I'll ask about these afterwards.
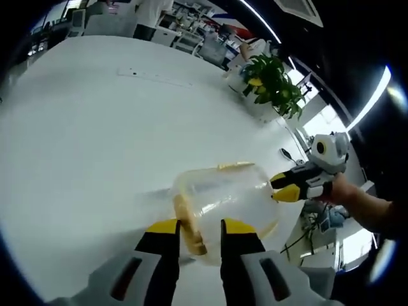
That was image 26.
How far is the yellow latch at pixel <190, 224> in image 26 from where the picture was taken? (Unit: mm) approximately 106 millimeters
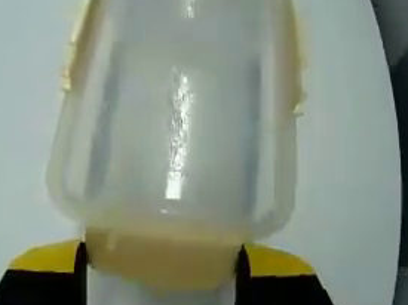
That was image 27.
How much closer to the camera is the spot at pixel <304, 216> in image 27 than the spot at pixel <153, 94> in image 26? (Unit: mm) 83 millimeters
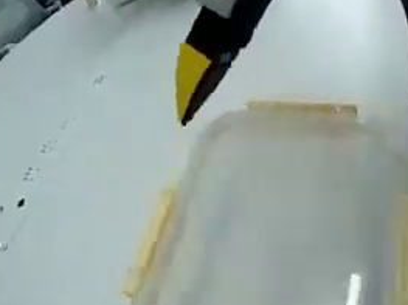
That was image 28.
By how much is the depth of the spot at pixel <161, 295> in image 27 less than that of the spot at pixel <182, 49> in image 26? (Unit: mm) 1926 millimeters
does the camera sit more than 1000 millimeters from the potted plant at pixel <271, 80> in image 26 no
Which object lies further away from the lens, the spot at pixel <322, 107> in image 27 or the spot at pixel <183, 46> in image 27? the spot at pixel <322, 107> in image 27
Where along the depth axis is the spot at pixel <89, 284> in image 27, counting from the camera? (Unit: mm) approximately 186 millimeters
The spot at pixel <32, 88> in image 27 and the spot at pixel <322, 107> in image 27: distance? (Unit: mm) approximately 226 millimeters
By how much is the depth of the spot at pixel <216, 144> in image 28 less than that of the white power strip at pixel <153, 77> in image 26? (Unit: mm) 68 millimeters
